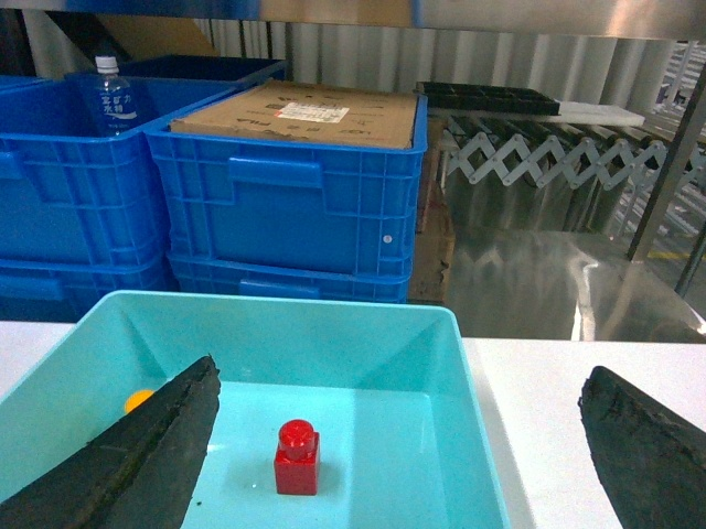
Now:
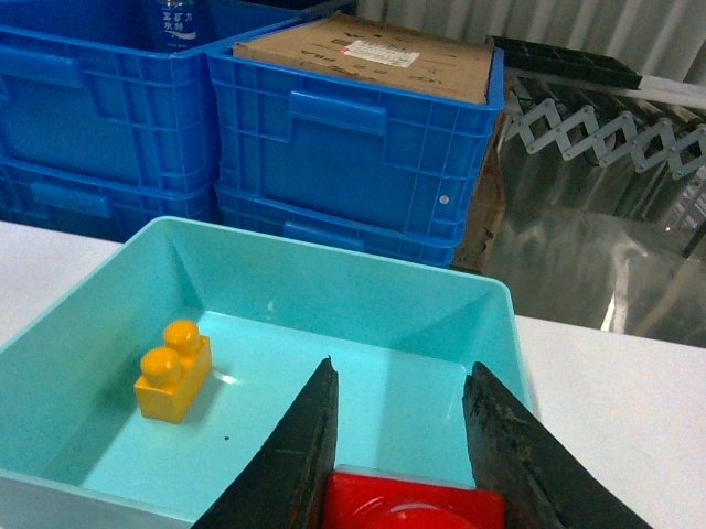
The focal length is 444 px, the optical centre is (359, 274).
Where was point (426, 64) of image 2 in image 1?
[356, 117]
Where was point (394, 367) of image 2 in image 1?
[361, 406]
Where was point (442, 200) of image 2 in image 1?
[386, 239]
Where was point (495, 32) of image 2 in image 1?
[424, 78]
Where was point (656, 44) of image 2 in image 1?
[568, 74]
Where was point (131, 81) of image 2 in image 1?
[73, 166]
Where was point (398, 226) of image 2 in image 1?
[349, 269]
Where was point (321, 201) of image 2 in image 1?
[273, 255]
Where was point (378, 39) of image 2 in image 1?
[310, 99]
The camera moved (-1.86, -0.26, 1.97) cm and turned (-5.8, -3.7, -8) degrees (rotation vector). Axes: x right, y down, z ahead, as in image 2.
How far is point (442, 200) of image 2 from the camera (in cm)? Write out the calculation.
Match in image 1: (386, 239)
Lens distortion: small
Without the rotation = (386, 239) rotated by (5.8, 3.7, 8) degrees = (423, 199)
Parallax in x = 423 - 442 = -19 px
Pixels from centre = 423 - 359 = 64 px
Depth = (focal length * move right - pixels from centre * move ahead) / parallax = (444 * (-1.86) - 64 * 1.97) / (-19) = (-825.84 - 126.08) / (-19) = -951.92 / (-19) = 50.1 cm
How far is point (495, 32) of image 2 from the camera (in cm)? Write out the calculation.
Match in image 1: (424, 78)
Lens distortion: small
Without the rotation = (424, 78) rotated by (5.8, 3.7, 8) degrees = (490, 32)
Parallax in x = 490 - 495 = -5 px, too small to triangulate
Depth by eye ~ 172.5 cm
